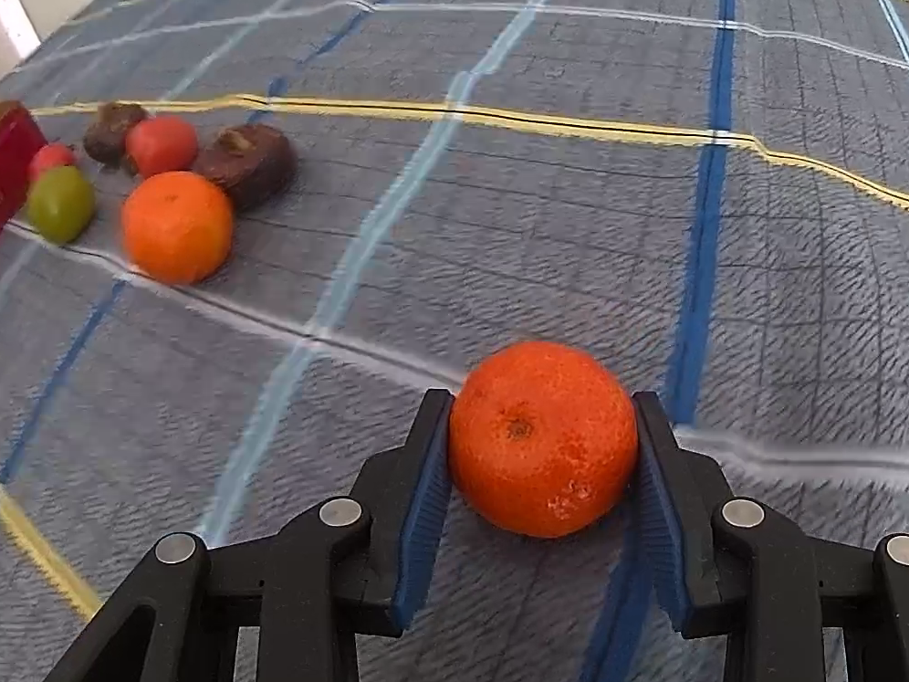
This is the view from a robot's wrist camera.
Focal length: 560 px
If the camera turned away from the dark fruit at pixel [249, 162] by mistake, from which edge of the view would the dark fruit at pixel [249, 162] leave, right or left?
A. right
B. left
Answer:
B
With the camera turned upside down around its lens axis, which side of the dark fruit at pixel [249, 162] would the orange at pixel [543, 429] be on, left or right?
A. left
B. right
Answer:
A
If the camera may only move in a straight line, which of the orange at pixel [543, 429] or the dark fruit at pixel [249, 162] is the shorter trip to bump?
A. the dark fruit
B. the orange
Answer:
B
